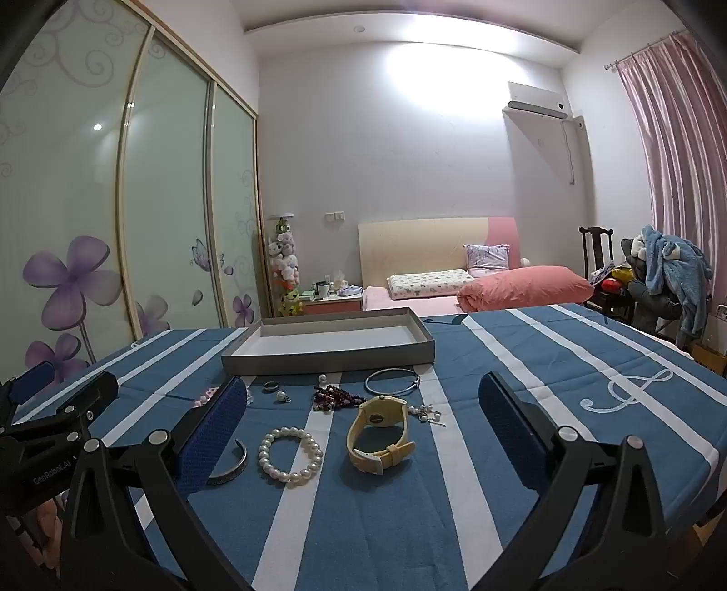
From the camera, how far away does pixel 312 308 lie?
2.206 meters

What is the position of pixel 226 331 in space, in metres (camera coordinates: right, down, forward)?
(-0.337, 0.090, 0.626)

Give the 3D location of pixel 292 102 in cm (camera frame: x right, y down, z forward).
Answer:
(-68.4, -186.9, 219.1)

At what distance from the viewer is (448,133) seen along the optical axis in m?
2.219

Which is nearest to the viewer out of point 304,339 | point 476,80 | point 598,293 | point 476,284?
point 304,339

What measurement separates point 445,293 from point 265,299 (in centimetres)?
154.3

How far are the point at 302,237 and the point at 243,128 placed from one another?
1157 millimetres

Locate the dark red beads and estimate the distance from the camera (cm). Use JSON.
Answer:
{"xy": [339, 398], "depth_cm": 31.4}

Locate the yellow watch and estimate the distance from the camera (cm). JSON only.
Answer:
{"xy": [380, 432], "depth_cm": 25.5}

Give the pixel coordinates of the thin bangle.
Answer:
[392, 381]

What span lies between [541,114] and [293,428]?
11.140 ft

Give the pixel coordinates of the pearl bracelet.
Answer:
(291, 456)

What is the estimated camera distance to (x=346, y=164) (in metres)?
2.305

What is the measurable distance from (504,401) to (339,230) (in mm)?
2423

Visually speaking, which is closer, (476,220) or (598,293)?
(598,293)

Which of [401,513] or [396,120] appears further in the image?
[396,120]

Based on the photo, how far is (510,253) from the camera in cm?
229.1

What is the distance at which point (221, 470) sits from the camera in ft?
0.647

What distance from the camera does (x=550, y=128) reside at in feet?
6.998

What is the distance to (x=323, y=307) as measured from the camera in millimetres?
2197

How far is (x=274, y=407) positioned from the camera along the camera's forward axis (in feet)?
1.011

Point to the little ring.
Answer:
(271, 387)
